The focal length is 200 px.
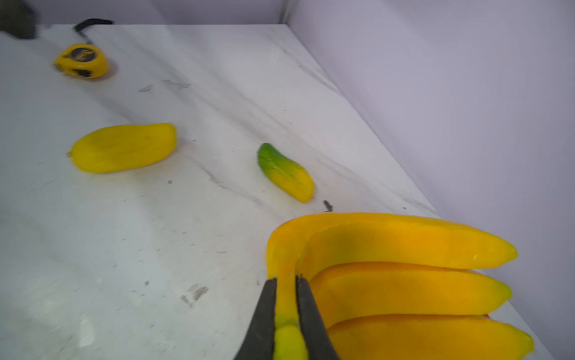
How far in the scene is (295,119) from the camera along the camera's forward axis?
1.541ft

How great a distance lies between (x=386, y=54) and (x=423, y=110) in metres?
0.157

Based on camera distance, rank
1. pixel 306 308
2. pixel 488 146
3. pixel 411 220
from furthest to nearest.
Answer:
pixel 488 146 → pixel 411 220 → pixel 306 308

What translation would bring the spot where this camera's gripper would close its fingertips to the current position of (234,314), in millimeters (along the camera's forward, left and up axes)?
(168, 63, -121)

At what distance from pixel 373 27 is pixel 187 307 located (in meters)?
0.649

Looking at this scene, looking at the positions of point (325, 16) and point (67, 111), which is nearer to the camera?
point (67, 111)

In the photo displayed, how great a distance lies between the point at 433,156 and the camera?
0.491 meters

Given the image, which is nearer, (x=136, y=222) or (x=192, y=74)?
(x=136, y=222)

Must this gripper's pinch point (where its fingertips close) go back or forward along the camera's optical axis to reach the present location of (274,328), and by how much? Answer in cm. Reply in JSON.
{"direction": "back", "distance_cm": 2.9}

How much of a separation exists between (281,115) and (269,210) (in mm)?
215

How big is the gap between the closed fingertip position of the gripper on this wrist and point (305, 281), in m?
0.013

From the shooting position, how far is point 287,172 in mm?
342

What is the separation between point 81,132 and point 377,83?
61.8 cm

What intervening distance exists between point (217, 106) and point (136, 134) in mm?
171

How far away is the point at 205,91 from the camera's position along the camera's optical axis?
1.353 feet

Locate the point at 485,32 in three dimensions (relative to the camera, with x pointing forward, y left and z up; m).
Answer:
(0.366, -0.367, 0.239)

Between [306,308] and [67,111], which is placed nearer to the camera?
[306,308]

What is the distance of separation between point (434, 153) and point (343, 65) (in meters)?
0.330

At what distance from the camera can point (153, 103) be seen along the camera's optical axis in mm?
358

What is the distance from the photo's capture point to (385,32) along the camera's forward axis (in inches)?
19.06

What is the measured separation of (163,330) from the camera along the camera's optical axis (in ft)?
0.759

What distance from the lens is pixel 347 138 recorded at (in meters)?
0.507

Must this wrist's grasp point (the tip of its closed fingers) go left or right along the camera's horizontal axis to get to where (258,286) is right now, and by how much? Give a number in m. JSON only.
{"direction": "left", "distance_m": 0.034}

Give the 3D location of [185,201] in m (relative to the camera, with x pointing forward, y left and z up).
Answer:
(0.303, 0.148, -0.039)

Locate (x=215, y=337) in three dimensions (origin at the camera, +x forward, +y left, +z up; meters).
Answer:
(0.245, 0.083, -0.186)

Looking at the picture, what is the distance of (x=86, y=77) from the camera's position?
33.6cm

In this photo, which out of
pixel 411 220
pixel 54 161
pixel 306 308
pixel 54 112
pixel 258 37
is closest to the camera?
pixel 306 308
